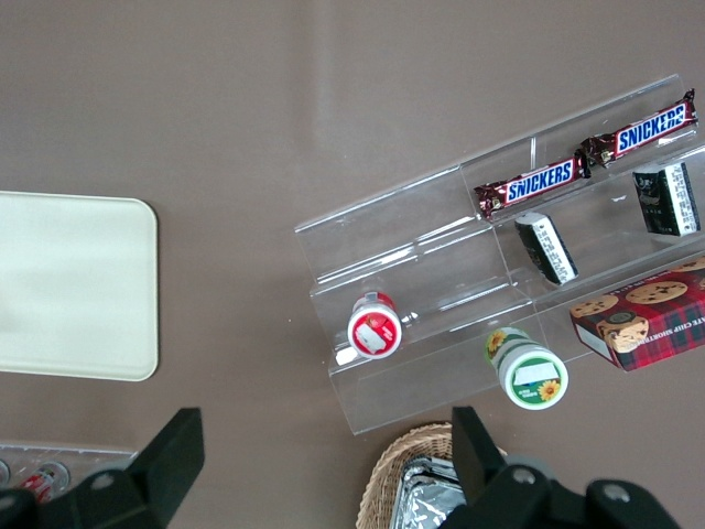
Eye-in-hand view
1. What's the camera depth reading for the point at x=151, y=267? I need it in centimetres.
59.9
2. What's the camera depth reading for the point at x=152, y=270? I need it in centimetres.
60.0
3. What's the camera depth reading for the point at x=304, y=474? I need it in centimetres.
62.8
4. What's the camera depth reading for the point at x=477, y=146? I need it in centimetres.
55.4
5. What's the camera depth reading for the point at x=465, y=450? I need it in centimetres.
12.3
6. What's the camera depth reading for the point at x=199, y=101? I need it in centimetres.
56.6
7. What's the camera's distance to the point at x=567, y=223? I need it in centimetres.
56.0
